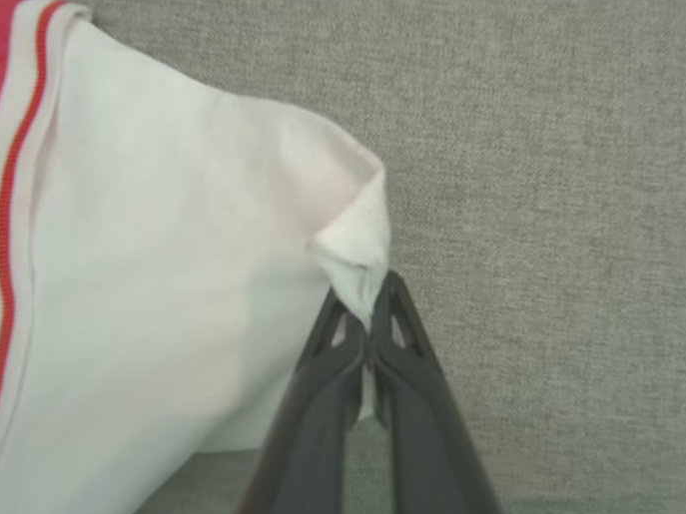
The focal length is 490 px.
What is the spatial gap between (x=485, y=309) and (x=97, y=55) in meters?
0.123

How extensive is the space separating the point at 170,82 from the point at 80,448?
94mm

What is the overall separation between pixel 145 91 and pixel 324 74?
0.047 m

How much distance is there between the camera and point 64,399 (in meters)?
0.121

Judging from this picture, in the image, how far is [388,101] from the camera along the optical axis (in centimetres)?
13.3

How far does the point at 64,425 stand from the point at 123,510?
0.083 feet

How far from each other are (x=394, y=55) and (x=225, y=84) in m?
0.048

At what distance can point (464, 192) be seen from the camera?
132 millimetres

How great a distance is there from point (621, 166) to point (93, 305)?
5.71 inches

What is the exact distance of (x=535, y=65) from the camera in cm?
13.5

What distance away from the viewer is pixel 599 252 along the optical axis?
0.435ft

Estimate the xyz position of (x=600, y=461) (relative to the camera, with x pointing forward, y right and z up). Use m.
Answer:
(0.130, 0.068, -0.054)

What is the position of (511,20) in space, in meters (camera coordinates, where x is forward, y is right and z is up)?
(0.136, 0.048, 0.068)

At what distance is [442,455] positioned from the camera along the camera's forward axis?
6.3 centimetres

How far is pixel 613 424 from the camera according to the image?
130 millimetres

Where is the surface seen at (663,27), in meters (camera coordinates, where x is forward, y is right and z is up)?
(0.138, 0.095, 0.068)

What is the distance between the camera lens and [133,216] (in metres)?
0.122

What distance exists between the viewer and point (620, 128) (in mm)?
135
